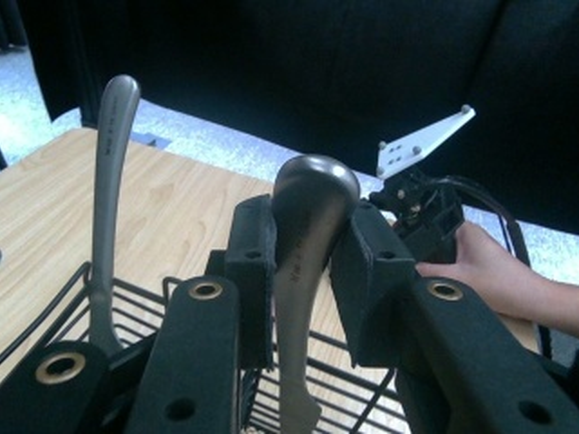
[request] Which is farther from the spot the photo was taken from, pixel [26, 136] or pixel [520, 141]?
[reply] pixel [26, 136]
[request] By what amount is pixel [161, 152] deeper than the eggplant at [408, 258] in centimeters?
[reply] Can't see any eggplant
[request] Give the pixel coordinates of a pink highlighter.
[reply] Not in this picture
[request] Does this frame include the metal utensil?
[reply] Yes
[request] the depth at pixel [176, 239] in centimeters?
[reply] 40.7
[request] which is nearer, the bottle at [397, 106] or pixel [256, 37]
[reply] No bottle in view
